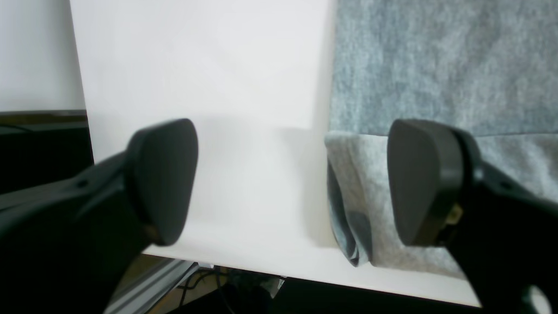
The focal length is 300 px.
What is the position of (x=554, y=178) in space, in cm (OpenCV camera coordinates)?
(15.9, 1.2, 15.8)

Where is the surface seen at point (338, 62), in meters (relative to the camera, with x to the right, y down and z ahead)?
(0.041, -0.064, 0.200)

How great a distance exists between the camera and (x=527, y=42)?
0.508ft

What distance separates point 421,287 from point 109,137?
0.993ft

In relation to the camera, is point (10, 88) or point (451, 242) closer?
point (451, 242)

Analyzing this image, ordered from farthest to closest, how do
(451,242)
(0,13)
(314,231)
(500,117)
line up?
(0,13), (314,231), (500,117), (451,242)

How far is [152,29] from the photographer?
0.854 feet

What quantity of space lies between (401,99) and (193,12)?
17.6 cm

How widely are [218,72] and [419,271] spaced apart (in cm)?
20.7

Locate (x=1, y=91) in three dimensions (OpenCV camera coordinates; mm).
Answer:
(-384, -92, 434)

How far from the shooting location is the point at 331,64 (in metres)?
0.204

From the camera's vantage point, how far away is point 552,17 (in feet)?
0.486

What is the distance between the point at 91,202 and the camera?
6.8 centimetres

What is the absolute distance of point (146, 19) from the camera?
261 mm

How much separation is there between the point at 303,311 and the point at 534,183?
1.665 feet

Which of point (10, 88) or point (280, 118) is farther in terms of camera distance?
point (10, 88)

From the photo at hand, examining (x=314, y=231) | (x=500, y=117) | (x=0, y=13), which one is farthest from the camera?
(x=0, y=13)

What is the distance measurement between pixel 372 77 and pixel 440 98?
1.75 inches

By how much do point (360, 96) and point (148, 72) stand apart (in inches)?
7.36

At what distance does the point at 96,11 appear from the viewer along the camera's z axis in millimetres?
278

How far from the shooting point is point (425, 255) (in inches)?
6.77

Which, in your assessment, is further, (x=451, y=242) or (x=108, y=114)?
(x=108, y=114)

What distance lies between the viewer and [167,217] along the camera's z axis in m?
0.088
